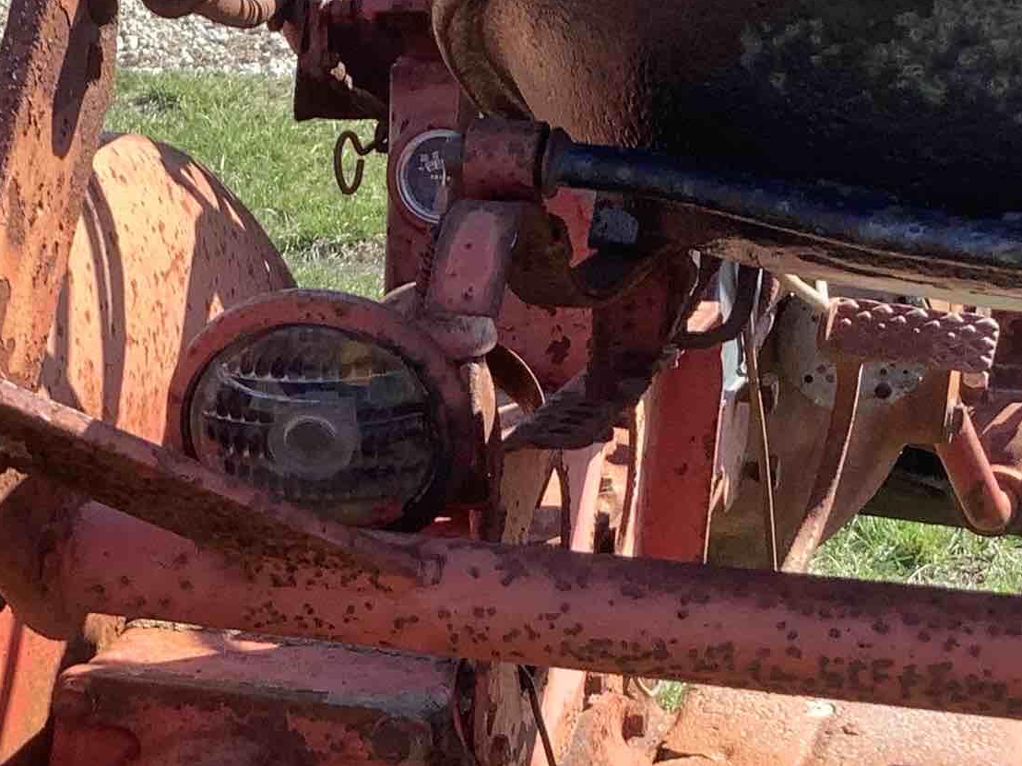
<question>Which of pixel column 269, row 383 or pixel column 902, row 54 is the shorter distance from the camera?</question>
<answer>pixel column 902, row 54</answer>
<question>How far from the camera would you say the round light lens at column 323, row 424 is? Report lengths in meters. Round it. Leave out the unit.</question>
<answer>1.3</answer>
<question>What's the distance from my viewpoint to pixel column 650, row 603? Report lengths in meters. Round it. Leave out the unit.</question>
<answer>1.2</answer>
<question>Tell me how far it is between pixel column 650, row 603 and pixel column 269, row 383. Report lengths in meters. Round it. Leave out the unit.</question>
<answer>0.2</answer>
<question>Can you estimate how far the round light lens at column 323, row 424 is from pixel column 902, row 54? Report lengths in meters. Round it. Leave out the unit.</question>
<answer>0.3</answer>
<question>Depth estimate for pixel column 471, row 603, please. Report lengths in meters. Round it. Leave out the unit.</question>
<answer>1.3</answer>
